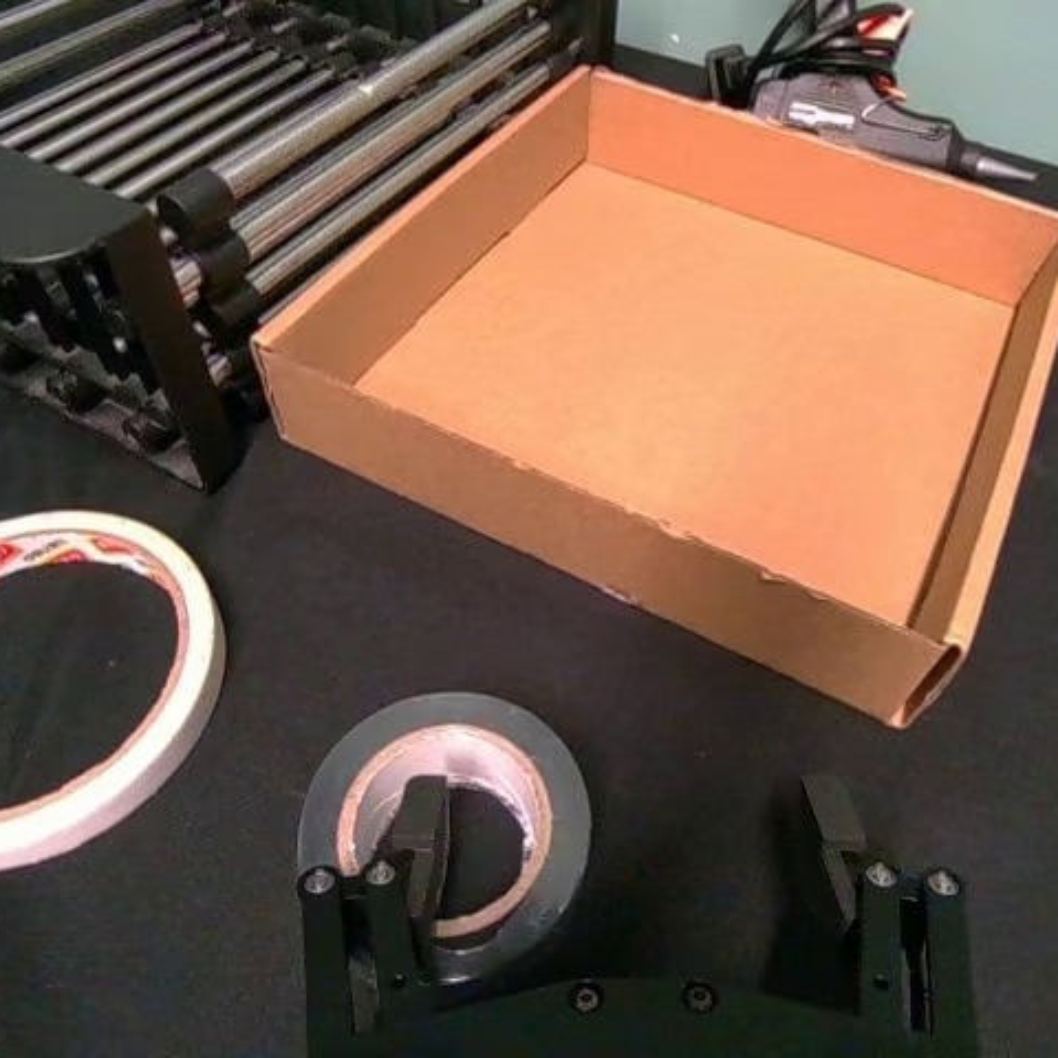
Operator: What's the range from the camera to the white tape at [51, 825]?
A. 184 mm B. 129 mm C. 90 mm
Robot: A. 184 mm
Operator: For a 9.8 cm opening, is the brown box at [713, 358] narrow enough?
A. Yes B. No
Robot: B. No
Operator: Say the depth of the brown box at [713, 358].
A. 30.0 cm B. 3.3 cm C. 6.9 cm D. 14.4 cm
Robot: A. 30.0 cm
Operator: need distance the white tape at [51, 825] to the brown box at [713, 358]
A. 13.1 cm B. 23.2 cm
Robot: B. 23.2 cm
